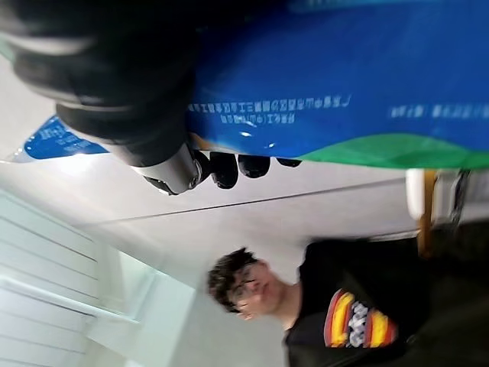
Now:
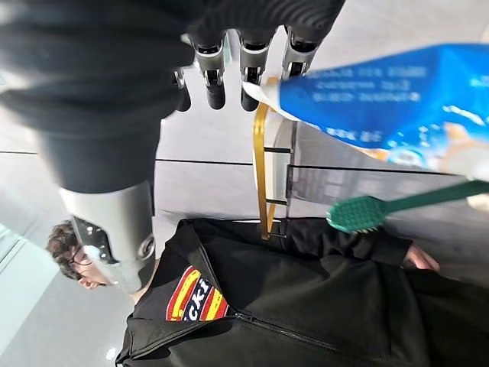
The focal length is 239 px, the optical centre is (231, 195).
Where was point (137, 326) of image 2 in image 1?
[299, 353]
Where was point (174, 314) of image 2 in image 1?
[334, 340]
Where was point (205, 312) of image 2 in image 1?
[368, 338]
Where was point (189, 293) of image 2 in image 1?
[345, 318]
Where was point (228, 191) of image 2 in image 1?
[354, 213]
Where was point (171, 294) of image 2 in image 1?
[324, 319]
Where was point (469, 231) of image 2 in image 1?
out of view
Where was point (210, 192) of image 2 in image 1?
[334, 216]
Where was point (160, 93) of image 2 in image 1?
on the gripper
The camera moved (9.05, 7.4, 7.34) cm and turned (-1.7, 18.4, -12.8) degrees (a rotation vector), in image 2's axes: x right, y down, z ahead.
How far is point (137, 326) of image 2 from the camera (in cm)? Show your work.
Match in image 1: (299, 353)
Lens distortion: small
With the camera's turn undone = (299, 353) rotated by (1.7, -18.4, 12.8) degrees = (186, 343)
Parallax in x = 186 - 137 = 49 px
Pixels from centre = 186 - 231 = -45 px
Depth = (focal length × move right - pixels from centre × move ahead) / parallax = (239 × 9.05 - (-45) × 7.34) / 49 = (2162.95 - (-330.3)) / 49 = 2493.25 / 49 = 50.9 cm
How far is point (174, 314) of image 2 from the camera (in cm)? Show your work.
Match in image 1: (334, 340)
Lens distortion: small
With the camera's turn undone = (334, 340) rotated by (1.7, -18.4, 12.8) degrees = (221, 332)
Parallax in x = 221 - 174 = 47 px
Pixels from centre = 221 - 231 = -10 px
Depth = (focal length × move right - pixels from centre × move ahead) / parallax = (239 × 9.05 - (-10) × 7.34) / 47 = (2162.95 - (-73.4)) / 47 = 2236.35 / 47 = 47.6 cm
